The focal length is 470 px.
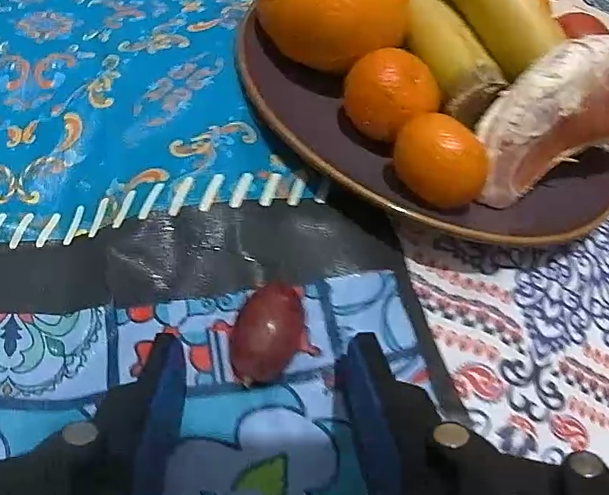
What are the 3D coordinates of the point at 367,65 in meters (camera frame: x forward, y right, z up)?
(0.162, 0.024, 0.066)

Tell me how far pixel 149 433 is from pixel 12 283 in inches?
3.32

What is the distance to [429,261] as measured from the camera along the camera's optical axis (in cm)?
16.4

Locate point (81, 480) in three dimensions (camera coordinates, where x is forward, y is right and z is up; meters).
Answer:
(0.066, -0.037, -0.040)

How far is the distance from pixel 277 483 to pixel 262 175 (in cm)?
10.1

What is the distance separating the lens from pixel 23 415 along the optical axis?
10.8 centimetres

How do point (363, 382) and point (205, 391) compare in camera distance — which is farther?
point (205, 391)

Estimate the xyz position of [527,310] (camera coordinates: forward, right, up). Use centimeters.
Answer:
(15.7, 8.2, -2.4)

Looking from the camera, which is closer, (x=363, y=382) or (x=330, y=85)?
(x=363, y=382)

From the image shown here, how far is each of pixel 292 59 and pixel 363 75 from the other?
3.9 centimetres

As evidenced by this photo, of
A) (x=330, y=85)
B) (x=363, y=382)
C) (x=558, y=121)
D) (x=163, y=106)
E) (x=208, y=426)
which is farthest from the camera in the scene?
(x=330, y=85)

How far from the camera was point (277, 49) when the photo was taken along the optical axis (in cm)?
19.3

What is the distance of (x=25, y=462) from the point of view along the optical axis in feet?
0.217

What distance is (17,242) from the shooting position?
138 mm

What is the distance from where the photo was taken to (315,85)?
19.4cm

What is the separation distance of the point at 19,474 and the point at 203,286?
86mm

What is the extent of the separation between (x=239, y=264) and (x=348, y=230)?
0.040 meters

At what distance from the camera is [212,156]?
0.162 meters

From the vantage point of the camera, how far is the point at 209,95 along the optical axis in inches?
6.89

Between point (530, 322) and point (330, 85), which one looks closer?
point (530, 322)

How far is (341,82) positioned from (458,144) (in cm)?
7.4

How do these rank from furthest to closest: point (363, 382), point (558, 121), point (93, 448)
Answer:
point (558, 121)
point (363, 382)
point (93, 448)

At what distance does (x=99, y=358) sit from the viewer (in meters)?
0.125
